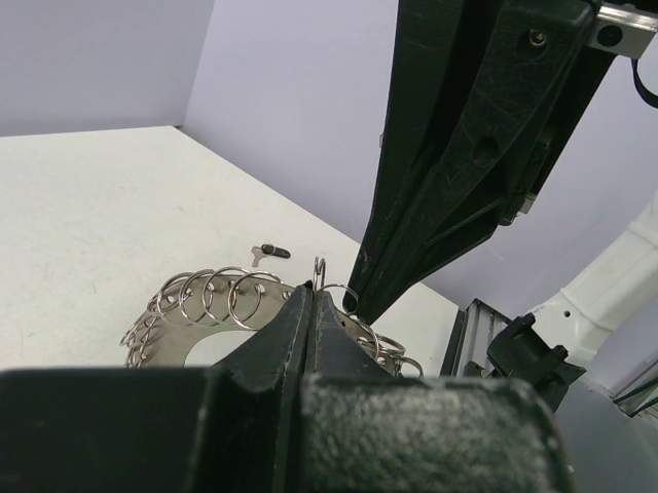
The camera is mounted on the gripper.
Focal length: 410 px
Operator: Tell me the distance from the viewpoint to pixel [122, 185]. Give it in centimeters.
Robot: 60.7 cm
Operator: Determine whether the small dark-headed key at [269, 250] or pixel [642, 27] is closer to the camera.
Robot: pixel [642, 27]
Operator: pixel [542, 58] vs pixel [191, 59], which is further away
Robot: pixel [191, 59]
Operator: depth from camera for pixel [168, 121]
Give it in centimeters.
Robot: 86.9 cm
Operator: How far off is pixel [90, 140] from whoever took this picture? Give it in centimeters.
Robot: 66.9 cm
Operator: What depth would a depth sensor at the camera report for pixel [83, 38]? Give it in centimeters.
Robot: 61.0 cm
